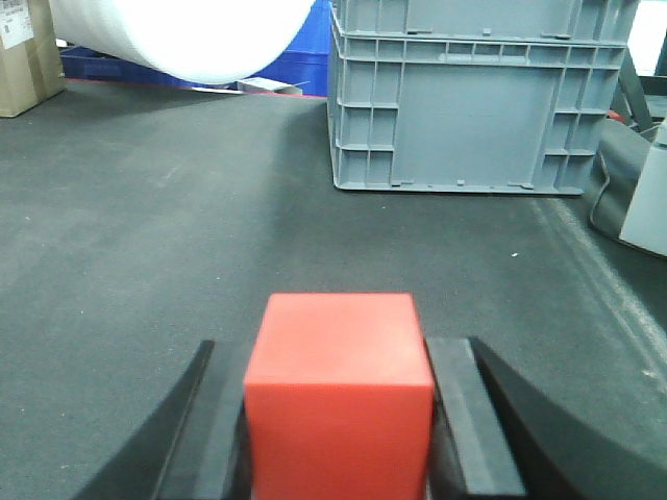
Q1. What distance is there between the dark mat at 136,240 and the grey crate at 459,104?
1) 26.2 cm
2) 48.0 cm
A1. 2

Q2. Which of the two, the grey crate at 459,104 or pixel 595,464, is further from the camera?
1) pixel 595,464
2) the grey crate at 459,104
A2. 2

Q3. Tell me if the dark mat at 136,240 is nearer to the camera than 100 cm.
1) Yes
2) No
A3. 1

